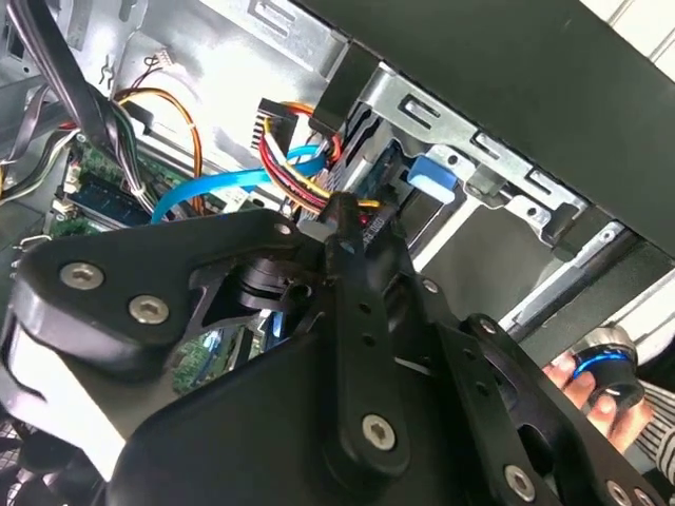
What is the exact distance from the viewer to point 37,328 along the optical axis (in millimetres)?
64

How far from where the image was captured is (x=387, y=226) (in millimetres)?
148

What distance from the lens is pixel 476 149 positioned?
12.4 centimetres

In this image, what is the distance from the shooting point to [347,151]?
0.643 ft

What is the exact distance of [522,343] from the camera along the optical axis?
0.526ft

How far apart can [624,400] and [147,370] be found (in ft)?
1.42

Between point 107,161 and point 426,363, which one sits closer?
point 426,363

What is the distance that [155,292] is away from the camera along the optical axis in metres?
0.07

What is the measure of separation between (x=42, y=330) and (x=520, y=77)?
0.12 metres

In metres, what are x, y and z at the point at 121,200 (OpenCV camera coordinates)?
(-0.152, -0.036, 0.296)

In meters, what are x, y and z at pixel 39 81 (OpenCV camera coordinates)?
(-0.144, -0.083, 0.201)

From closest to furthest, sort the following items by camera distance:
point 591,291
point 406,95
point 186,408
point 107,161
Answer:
point 186,408
point 406,95
point 591,291
point 107,161

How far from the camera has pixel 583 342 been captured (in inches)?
15.39

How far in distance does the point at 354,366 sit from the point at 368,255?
7.4 cm

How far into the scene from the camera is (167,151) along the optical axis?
29.5 cm

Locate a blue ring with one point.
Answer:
[609,356]

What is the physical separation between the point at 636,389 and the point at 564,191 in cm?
33.3

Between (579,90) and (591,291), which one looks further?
(591,291)
